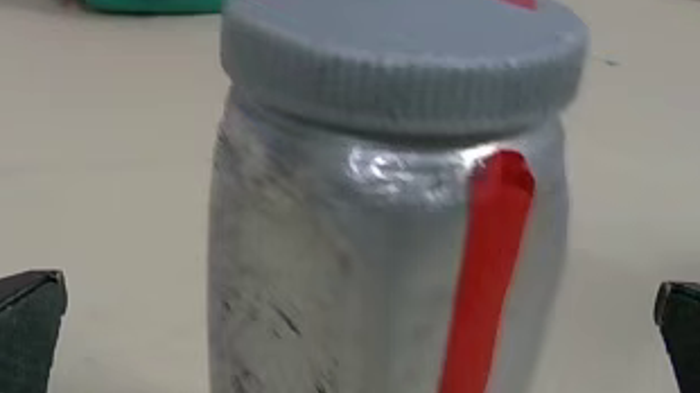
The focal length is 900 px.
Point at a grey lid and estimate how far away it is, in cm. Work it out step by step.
Location: (344, 46)
Edges: (221, 39), (582, 64)
Size in pixels = sqrt((582 - 221)^2 + (64 - 39)^2) = 362 px
Physical size: about 4.3 cm
Distance = focal length * physical size / size in pixels = 900 * 4.3 / 362 = 10.7 cm
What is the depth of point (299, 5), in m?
0.11
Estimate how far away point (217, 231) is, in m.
0.12
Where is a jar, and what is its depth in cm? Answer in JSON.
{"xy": [389, 193], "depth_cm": 10.2}
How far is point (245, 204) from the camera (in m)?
0.11
